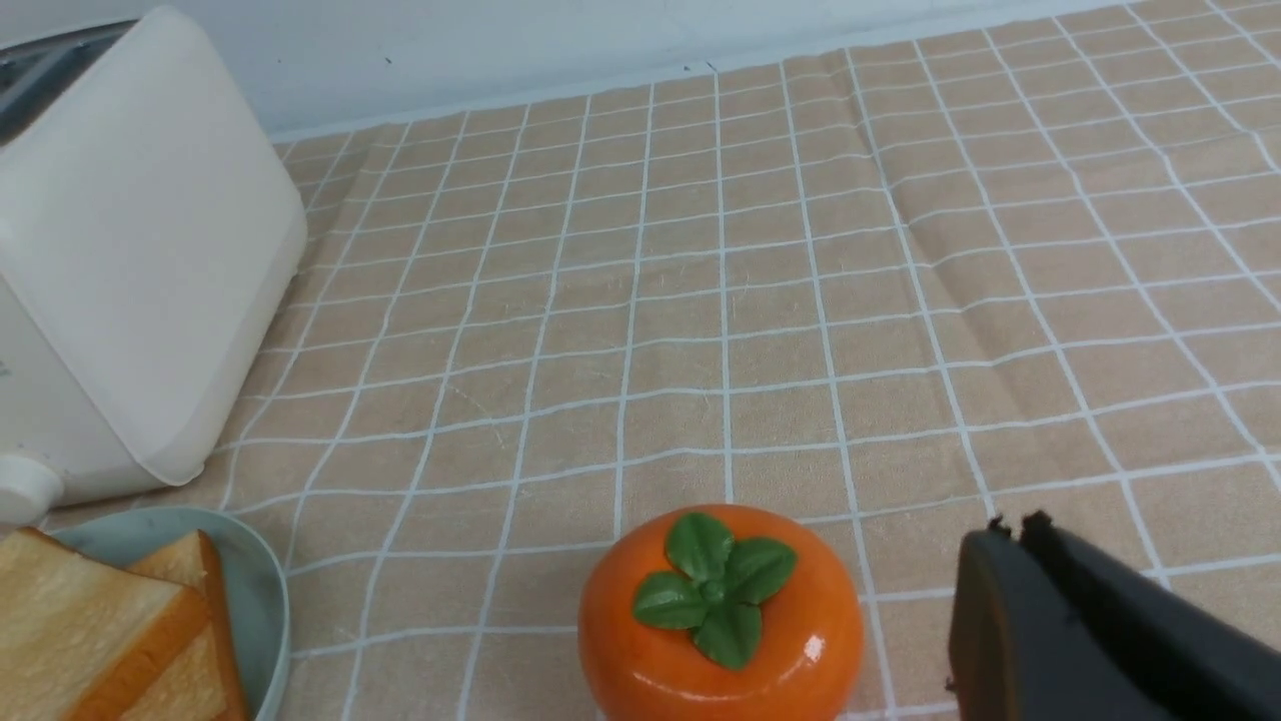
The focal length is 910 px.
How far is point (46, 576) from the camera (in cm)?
35.3
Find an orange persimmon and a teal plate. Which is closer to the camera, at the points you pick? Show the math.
Orange persimmon: at (656, 679), depth ≈ 26.8 cm
Teal plate: at (117, 537), depth ≈ 41.5 cm
Comparison: 26.8 < 41.5
Closer to the camera: orange persimmon
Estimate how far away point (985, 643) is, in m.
0.092
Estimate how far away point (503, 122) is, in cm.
71.1
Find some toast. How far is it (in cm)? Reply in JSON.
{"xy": [100, 624], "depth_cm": 32.7}
